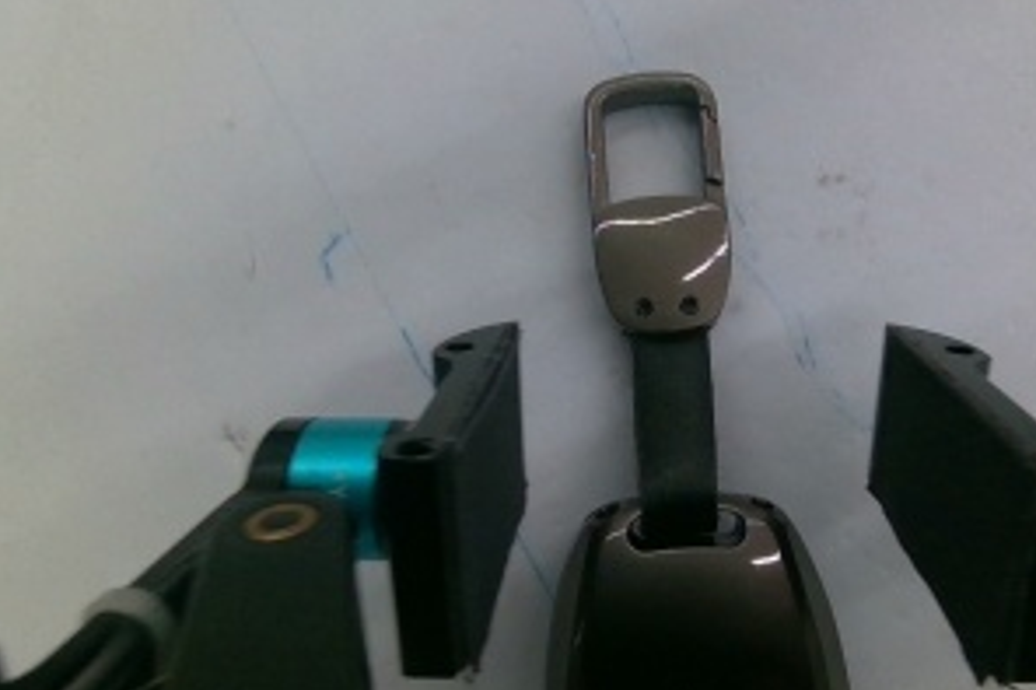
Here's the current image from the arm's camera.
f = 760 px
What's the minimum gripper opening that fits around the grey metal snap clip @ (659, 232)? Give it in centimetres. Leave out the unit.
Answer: 2
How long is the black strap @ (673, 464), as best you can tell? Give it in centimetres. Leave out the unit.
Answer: 3
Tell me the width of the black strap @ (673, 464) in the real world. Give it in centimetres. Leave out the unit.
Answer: 1
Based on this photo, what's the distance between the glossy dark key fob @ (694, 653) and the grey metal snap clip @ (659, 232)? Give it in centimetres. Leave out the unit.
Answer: 6
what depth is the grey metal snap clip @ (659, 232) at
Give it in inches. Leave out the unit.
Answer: 4
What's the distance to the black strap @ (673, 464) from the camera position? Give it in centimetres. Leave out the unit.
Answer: 11
